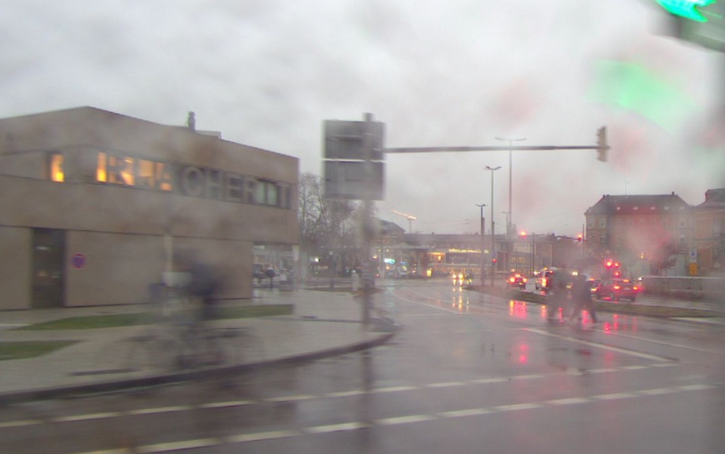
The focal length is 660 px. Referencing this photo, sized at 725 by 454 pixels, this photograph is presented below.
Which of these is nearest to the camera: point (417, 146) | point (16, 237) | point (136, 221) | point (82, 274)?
point (417, 146)

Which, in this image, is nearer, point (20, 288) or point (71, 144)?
point (20, 288)

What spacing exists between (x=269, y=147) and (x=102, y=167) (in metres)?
10.00

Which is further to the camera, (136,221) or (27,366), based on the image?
(136,221)

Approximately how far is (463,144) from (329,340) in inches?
383

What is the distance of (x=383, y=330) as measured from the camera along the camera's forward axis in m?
15.6

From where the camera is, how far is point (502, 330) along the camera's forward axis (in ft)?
243

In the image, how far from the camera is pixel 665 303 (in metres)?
27.0

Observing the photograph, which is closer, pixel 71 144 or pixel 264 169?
pixel 71 144

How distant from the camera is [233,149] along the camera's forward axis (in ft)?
112

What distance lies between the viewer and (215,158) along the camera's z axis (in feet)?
109

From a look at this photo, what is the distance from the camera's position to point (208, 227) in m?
32.6

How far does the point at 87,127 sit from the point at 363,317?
1442 centimetres

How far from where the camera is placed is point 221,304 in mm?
9148

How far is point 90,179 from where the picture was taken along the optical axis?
27.6 m

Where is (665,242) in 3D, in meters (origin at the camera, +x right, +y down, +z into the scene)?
(26.70, 1.27, 54.77)

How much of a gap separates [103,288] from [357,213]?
12.7 metres

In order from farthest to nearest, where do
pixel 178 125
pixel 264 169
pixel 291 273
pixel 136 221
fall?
pixel 291 273, pixel 264 169, pixel 178 125, pixel 136 221

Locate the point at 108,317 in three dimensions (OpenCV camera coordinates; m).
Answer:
(-7.56, 2.65, 21.06)

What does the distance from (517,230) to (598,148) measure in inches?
2114

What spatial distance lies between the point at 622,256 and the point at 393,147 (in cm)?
5174

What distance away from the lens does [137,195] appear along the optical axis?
2939 cm

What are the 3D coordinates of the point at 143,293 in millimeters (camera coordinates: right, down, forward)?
(-9147, 2752, 29458)
